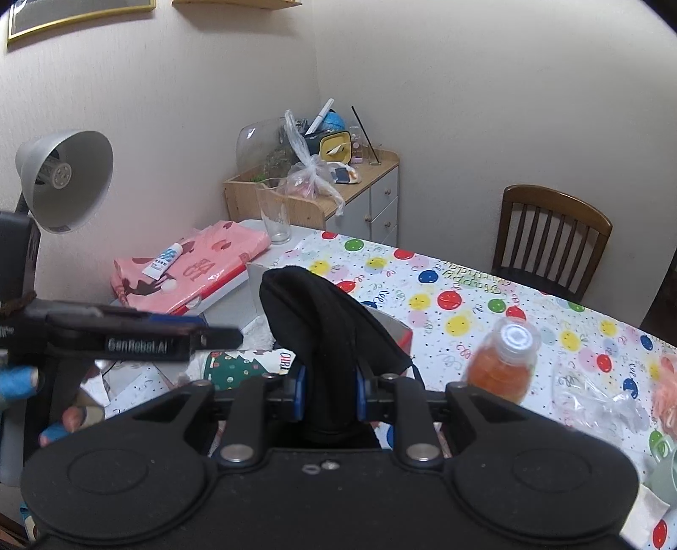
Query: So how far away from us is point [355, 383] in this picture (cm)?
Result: 12.1 cm.
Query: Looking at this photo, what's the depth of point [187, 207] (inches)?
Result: 30.7 in.
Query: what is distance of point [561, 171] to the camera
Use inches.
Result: 33.1 in.
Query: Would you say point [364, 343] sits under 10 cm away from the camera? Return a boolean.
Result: False
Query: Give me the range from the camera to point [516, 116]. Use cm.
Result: 82.9 cm.
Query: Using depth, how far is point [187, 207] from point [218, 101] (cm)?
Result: 32.1 cm.
